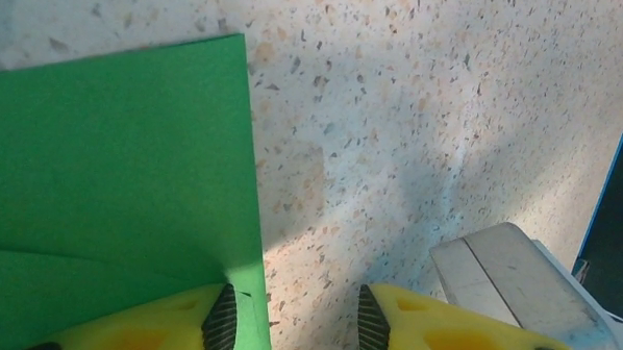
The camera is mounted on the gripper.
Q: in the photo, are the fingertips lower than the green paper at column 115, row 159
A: yes
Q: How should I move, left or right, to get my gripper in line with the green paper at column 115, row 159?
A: left
